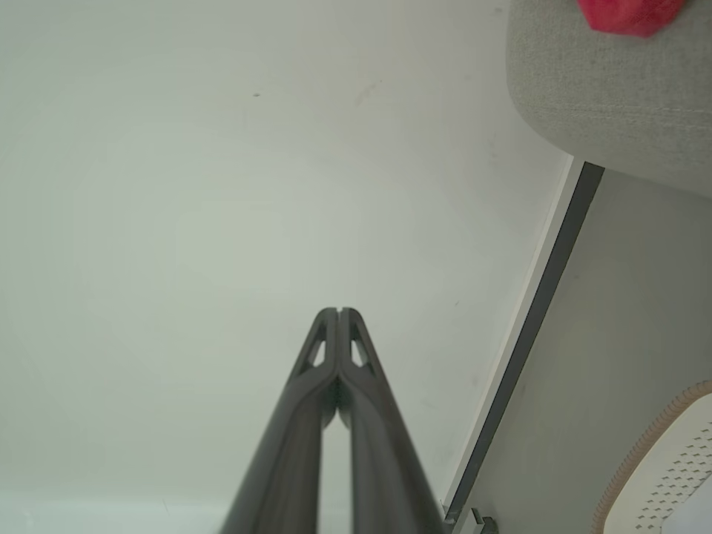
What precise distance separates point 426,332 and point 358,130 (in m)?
0.419

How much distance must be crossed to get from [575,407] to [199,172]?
0.785m

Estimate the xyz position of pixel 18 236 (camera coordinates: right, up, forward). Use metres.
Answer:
(-0.586, 0.055, 0.598)

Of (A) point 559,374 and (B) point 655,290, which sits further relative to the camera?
(A) point 559,374

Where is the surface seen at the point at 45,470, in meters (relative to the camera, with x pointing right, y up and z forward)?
(-0.793, -0.517, 0.831)

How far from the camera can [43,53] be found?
0.502m

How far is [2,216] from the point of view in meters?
0.581

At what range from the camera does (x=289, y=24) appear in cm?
52.2

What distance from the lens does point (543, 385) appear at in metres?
0.753

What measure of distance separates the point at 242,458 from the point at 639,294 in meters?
0.912

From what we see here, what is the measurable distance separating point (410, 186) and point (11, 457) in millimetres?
1135

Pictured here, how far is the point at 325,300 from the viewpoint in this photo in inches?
27.82

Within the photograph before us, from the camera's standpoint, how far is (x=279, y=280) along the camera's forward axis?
2.239ft

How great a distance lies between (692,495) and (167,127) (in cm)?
84.3

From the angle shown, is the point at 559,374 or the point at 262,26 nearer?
the point at 262,26

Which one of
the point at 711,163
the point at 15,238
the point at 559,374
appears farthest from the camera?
the point at 559,374

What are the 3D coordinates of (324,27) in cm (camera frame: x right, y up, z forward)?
(-4.5, 33.5, 52.9)

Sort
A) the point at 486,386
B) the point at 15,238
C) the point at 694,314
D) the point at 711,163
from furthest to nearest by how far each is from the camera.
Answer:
the point at 486,386
the point at 15,238
the point at 694,314
the point at 711,163

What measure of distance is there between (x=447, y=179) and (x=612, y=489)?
490mm

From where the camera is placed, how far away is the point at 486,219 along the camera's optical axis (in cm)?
66.8

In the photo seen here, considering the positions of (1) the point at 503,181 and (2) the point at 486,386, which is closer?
(1) the point at 503,181

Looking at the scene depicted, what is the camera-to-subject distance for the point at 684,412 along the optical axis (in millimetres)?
341

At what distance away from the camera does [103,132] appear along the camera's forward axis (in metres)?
0.552
